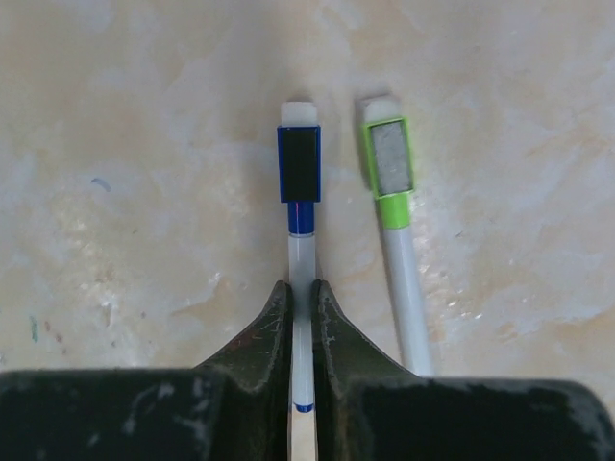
Q: If I'm looking through this camera, how far away is point x=85, y=303 in inches?
A: 6.1 inches
Q: Tell me if the blue-capped white pen at x=300, y=183 is beyond 3 inches from the camera. True or false?
A: True
Q: Distance of the green-capped white pen at x=390, y=173 from the lens in inches?
A: 5.1 inches
Q: Depth estimate for point x=602, y=127, please. In inches, please.
A: 5.3 inches
Q: i need the depth for point x=587, y=75
In inches, please.
A: 5.2 inches
Q: From where this photo was taken, how far away is point x=95, y=330 in inches?
A: 6.2 inches
Q: Judging from the image, how far is the green-capped white pen at x=390, y=173 from point x=594, y=221 in inches?
A: 3.1 inches
